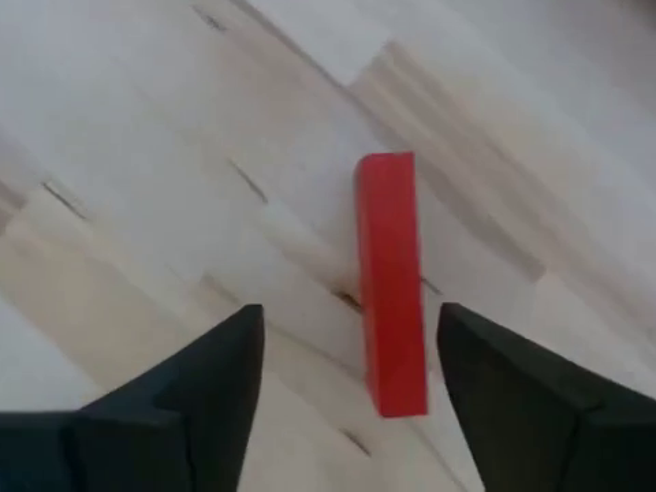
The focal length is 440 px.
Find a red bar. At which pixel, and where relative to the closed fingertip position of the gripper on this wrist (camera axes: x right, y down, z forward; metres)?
(391,279), offset (0.010, -0.011, 0.006)

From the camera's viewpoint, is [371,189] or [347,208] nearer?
[371,189]

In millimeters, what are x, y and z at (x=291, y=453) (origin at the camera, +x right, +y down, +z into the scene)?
(-13, 71, 151)

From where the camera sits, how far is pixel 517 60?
15.3 cm

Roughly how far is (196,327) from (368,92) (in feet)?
0.327

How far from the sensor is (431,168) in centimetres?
15.3

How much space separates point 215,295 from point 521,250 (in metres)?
0.106

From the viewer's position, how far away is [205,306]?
150 millimetres

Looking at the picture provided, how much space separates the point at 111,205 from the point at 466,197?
122mm

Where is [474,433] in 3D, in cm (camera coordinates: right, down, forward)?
(2.9, 3.7, 8.9)

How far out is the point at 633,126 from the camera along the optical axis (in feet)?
0.508

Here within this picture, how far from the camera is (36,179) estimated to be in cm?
14.7

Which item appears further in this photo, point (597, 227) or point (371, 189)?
point (597, 227)

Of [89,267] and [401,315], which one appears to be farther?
[89,267]

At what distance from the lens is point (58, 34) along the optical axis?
0.483 feet

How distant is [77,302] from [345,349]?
0.094 meters

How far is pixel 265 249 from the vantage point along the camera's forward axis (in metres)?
0.150

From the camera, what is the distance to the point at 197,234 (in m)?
0.149
